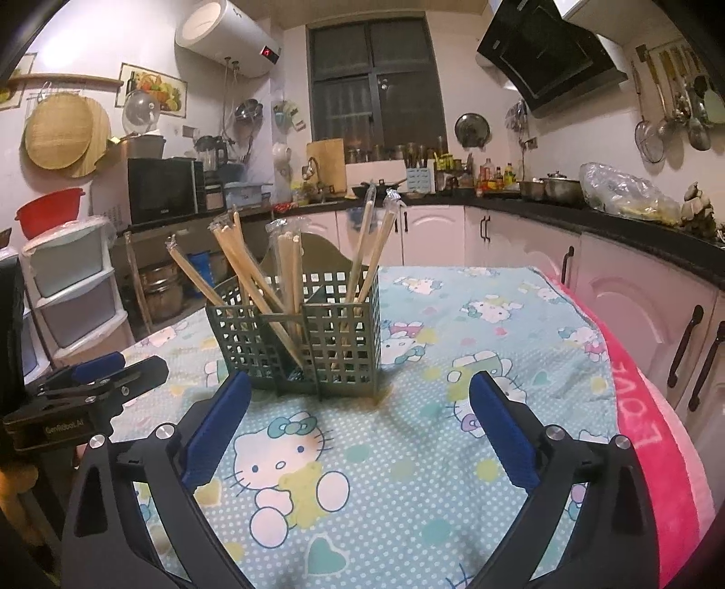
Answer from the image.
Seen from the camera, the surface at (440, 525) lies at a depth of 13 cm.
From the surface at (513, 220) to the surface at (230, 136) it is 195 cm.
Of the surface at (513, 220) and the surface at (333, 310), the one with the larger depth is the surface at (513, 220).
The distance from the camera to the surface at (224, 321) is 26 cm.
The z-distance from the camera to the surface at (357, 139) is 213 cm.
